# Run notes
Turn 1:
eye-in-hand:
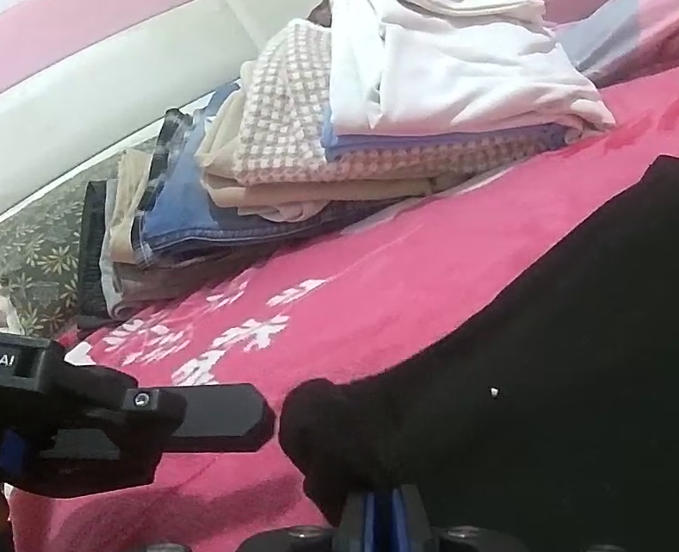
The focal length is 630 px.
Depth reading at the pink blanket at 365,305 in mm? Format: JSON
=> {"answer_mm": 346}
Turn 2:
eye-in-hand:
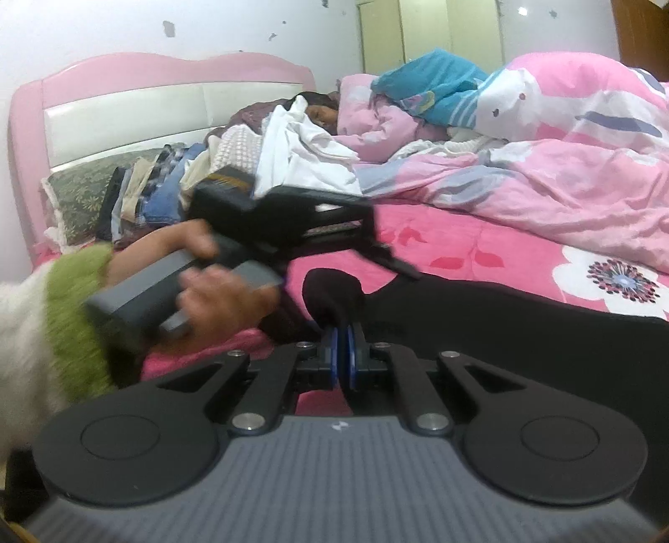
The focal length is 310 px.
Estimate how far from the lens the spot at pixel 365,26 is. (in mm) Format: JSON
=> {"answer_mm": 1910}
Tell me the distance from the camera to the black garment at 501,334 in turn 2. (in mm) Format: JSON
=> {"answer_mm": 263}
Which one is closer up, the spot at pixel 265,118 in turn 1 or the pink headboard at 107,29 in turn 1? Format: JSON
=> {"answer": "spot at pixel 265,118 in turn 1"}
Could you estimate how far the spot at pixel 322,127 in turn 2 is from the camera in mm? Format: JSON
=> {"answer_mm": 1113}
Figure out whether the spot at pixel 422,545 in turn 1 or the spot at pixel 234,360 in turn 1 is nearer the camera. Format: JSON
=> {"answer": "spot at pixel 422,545 in turn 1"}
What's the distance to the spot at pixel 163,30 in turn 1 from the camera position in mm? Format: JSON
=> {"answer_mm": 1153}
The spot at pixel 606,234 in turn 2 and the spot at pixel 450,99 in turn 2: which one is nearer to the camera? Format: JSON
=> {"answer": "spot at pixel 606,234 in turn 2"}
